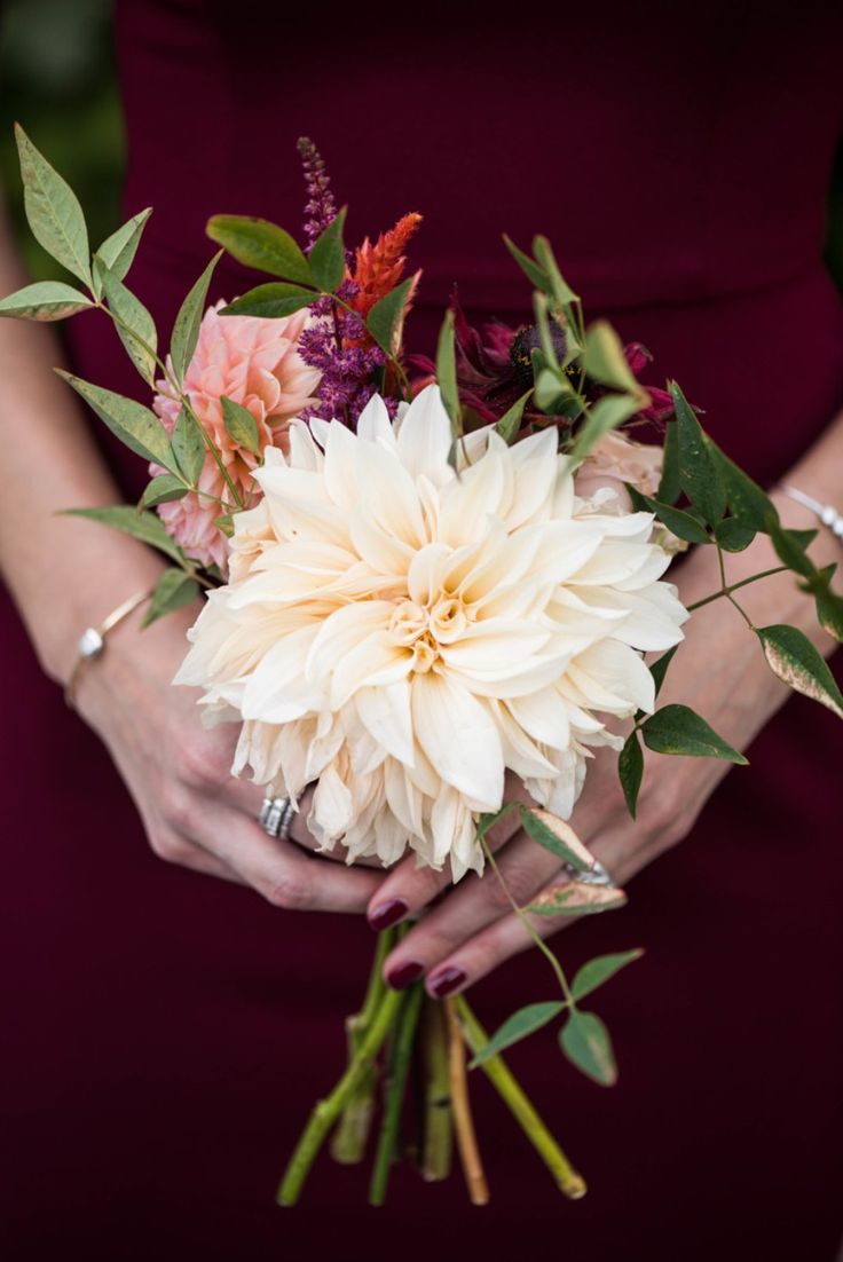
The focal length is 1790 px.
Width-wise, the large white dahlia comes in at 14.5 centimetres.
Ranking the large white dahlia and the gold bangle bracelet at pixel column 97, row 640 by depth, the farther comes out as the gold bangle bracelet.
